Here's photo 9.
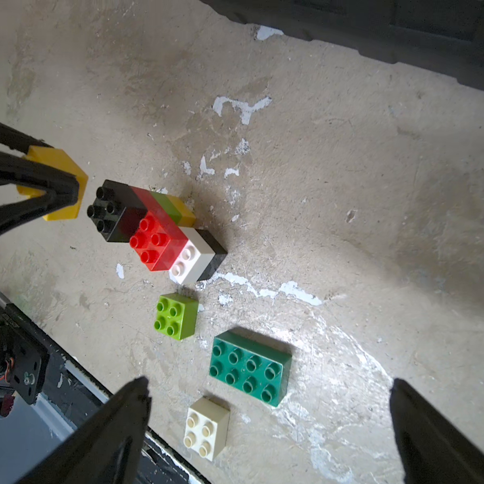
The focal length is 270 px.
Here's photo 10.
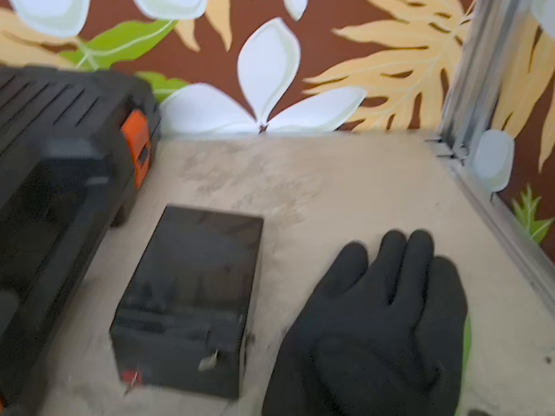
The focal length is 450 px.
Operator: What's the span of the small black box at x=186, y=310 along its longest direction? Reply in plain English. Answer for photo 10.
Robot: The length of the small black box at x=186, y=310 is about 104 mm.
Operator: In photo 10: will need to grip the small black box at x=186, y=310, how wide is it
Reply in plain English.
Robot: For the small black box at x=186, y=310, the width is 68 mm.
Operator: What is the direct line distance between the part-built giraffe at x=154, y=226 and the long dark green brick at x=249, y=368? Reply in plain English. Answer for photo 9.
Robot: Straight-line distance, the part-built giraffe at x=154, y=226 to the long dark green brick at x=249, y=368: 124 mm.
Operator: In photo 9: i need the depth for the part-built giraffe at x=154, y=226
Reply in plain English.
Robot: Looking through the camera, the part-built giraffe at x=154, y=226 is about 208 mm away.
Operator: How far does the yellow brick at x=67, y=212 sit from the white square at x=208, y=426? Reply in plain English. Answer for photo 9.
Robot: The segment joining the white square at x=208, y=426 and the yellow brick at x=67, y=212 has a length of 186 mm.
